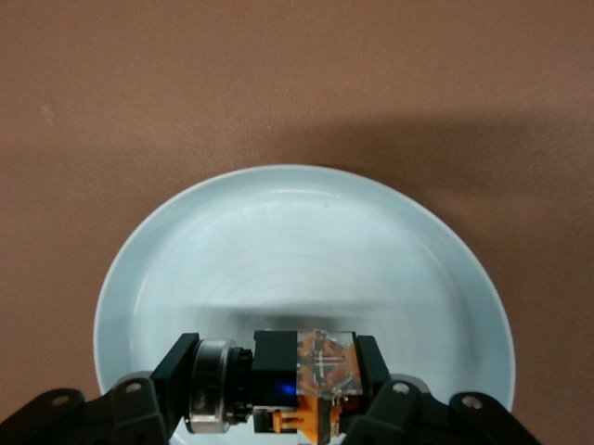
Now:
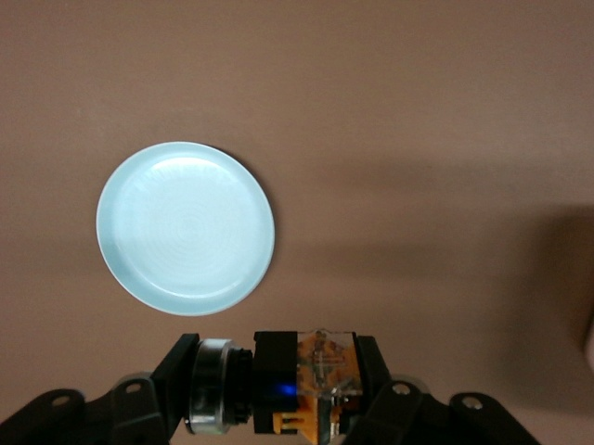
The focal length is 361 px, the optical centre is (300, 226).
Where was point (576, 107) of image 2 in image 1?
out of view
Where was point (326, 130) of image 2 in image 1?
out of view
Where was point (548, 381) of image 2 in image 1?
out of view
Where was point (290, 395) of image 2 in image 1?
moved
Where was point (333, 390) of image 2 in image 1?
moved
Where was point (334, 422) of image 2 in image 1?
moved
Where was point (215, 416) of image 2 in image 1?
moved
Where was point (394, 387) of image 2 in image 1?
on the gripper
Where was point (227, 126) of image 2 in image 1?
[383, 117]
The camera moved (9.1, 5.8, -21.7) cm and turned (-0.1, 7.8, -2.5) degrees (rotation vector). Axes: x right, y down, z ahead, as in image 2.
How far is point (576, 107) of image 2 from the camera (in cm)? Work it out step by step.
Same point in image 1: out of view, so can't triangulate
Estimated depth ~ 36.9 cm
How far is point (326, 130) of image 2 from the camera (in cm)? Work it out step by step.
Same point in image 1: out of view, so can't triangulate
Estimated depth ~ 37.2 cm
